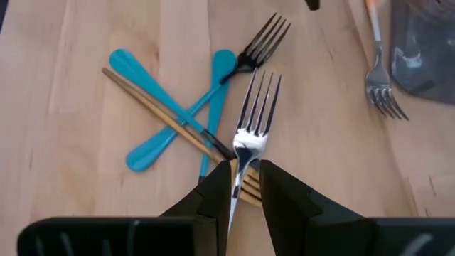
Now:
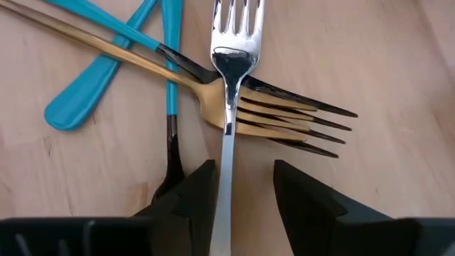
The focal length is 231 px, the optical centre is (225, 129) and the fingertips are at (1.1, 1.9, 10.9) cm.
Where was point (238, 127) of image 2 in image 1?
[242, 194]
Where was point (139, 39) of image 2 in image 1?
[191, 123]
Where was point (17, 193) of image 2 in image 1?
[97, 204]
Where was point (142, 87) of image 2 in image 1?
[187, 153]
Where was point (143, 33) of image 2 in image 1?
[195, 120]
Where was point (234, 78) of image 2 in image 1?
[245, 160]
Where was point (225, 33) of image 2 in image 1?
[244, 129]
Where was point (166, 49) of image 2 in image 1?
[207, 133]
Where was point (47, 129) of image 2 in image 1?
[125, 167]
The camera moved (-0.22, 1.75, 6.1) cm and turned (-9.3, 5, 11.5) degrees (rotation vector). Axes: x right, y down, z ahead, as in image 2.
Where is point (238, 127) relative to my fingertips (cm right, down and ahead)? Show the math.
Same point in image 1: (242, 194)
Lens distortion: small
Corrected for the turn = (242, 194) rotated by (9.3, -5, -11.5) degrees = (230, 152)
Shift in y = 152 - 127 = 25 px
Pixels from centre = 152 - 129 = 23 px
Depth = (focal length * move down - pixels from centre * move ahead) / shift = (231 * 1.75 - 23 * 6.1) / 25 = (404.25 - 140.3) / 25 = 263.95 / 25 = 10.6 cm
Right of the camera = (x - centre x) * depth / focal length = (238 - 225) * 10.6 / 231 = 0.6 cm
Down from the camera = (y - centre y) * depth / focal length = (127 - 129) * 10.6 / 231 = -0.1 cm
From the fingertips = (right, down, depth) - fingertips = (0.6, -0.1, 10.6) - (1.1, 1.9, 10.9) = (-0.5, -2.0, -0.3) cm
Would closing now pinch that exact spot? no
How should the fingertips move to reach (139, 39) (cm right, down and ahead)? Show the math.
Same point in image 1: (191, 123)
Lens distortion: small
Corrected for the turn = (191, 123) rotated by (9.3, -5, -11.5) degrees = (165, 94)
Shift in y = 94 - 39 = 55 px
Pixels from centre = 94 - 129 = -35 px
Depth = (focal length * move down - pixels from centre * move ahead) / shift = (231 * 1.75 - (-35) * 6.1) / 55 = (404.25 - (-213.5)) / 55 = 617.75 / 55 = 11.2 cm
Right of the camera = (x - centre x) * depth / focal length = (139 - 225) * 11.2 / 231 = -4.2 cm
Down from the camera = (y - centre y) * depth / focal length = (39 - 129) * 11.2 / 231 = -4.4 cm
From the fingertips = (right, down, depth) - fingertips = (-4.2, -4.4, 11.2) - (1.1, 1.9, 10.9) = (-5.3, -6.3, 0.3) cm
Would closing now pinch that exact spot? no
